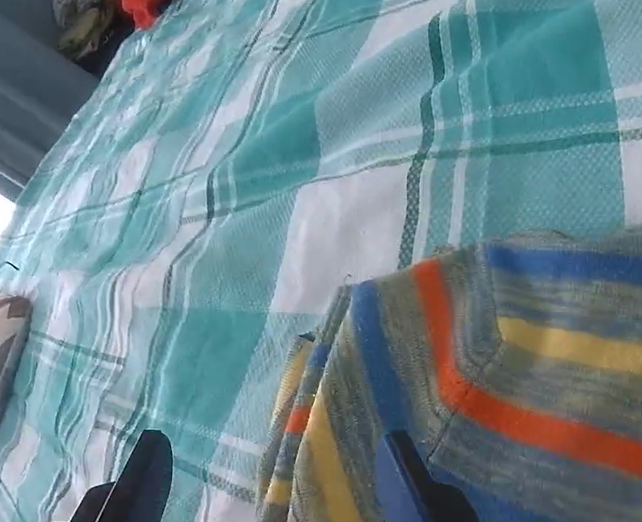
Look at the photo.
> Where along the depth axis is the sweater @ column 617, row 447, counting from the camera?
10.9 centimetres
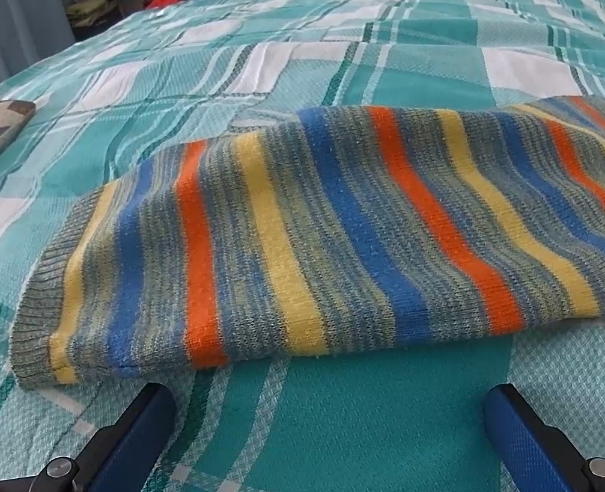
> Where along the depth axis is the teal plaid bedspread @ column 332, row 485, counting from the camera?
7.2 centimetres
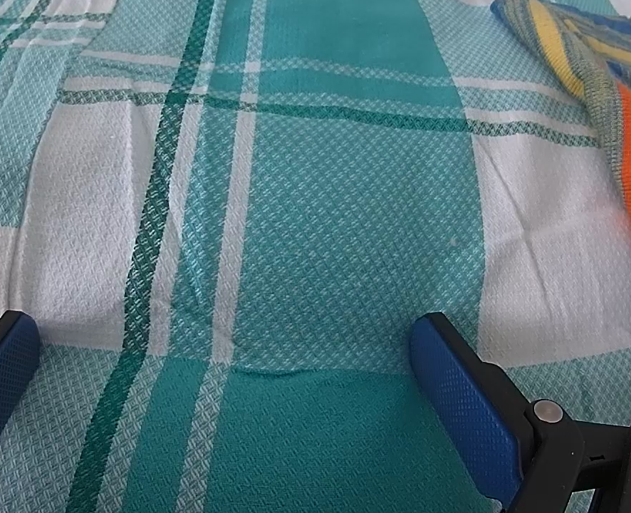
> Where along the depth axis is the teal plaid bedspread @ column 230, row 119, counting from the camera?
12.0 centimetres
